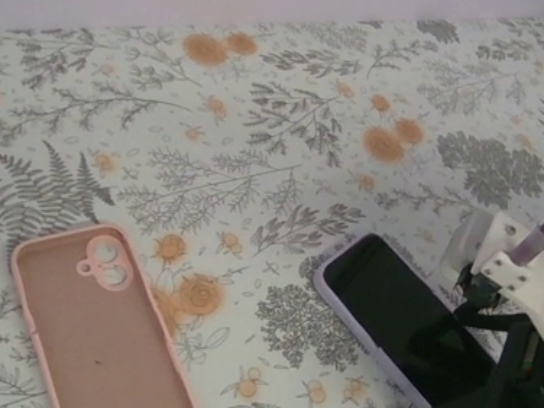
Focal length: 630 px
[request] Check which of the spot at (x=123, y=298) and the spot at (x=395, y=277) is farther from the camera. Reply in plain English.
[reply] The spot at (x=395, y=277) is farther.
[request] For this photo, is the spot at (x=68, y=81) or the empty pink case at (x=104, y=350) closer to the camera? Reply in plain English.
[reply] The empty pink case at (x=104, y=350) sits closer.
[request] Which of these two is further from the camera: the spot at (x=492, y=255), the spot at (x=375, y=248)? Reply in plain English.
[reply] The spot at (x=375, y=248) is further away.
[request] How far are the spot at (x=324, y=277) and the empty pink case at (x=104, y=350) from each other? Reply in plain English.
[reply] Straight line: 16.2 centimeters.
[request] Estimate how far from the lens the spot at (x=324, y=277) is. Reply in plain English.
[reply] Its depth is about 44.7 centimeters.
